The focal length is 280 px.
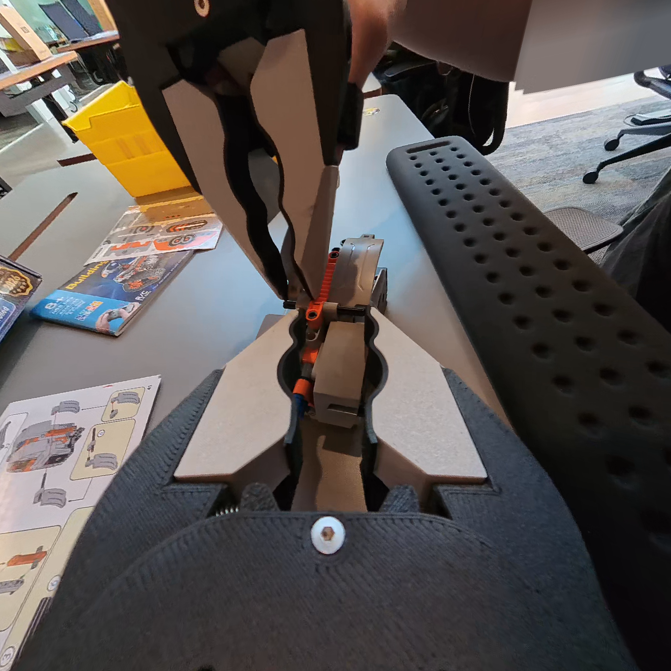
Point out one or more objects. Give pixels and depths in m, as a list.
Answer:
- sticker sheet (159,236): 0.352 m
- blue booklet (111,295): 0.291 m
- yellow bin (122,152): 0.386 m
- orange connector (316,310): 0.152 m
- black perforated armrest (530,291): 0.191 m
- grey table (203,320): 0.254 m

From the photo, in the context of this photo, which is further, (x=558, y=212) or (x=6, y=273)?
(x=558, y=212)

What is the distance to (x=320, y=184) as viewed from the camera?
121mm

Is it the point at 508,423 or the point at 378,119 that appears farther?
the point at 378,119

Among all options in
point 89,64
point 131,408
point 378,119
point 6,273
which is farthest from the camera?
point 89,64

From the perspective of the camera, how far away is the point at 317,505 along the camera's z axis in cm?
15.3

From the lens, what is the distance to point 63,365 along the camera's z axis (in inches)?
9.71

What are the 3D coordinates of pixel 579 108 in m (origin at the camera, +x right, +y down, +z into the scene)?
(1.663, -1.544, 1.939)

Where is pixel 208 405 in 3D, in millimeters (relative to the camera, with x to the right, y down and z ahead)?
(-36, 20, 81)

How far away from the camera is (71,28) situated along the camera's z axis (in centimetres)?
315.7

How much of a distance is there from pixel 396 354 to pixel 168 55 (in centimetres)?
14.6

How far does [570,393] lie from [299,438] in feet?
0.491

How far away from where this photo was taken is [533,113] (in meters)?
2.010

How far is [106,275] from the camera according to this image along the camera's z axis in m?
0.317

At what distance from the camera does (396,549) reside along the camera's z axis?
0.048 m

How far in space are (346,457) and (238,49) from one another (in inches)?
7.90

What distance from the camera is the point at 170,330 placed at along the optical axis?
0.831 ft

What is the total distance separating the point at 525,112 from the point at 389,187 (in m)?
2.566
